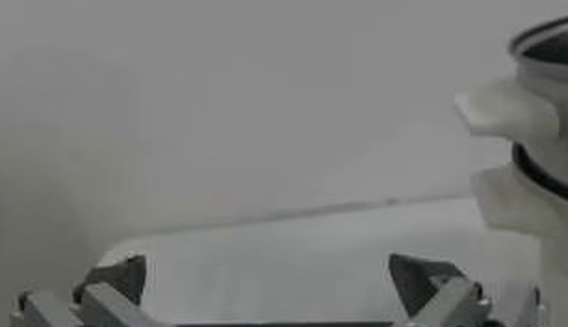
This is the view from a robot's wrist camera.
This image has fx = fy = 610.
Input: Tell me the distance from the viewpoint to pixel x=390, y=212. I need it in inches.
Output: 28.6 inches
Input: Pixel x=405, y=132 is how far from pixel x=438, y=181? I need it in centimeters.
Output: 7.2 centimeters
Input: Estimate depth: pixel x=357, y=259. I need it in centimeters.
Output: 63.4 centimeters
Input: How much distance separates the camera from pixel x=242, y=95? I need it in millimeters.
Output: 721 millimeters
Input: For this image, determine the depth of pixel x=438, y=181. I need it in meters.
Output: 0.741 meters
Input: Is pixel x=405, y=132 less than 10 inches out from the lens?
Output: no
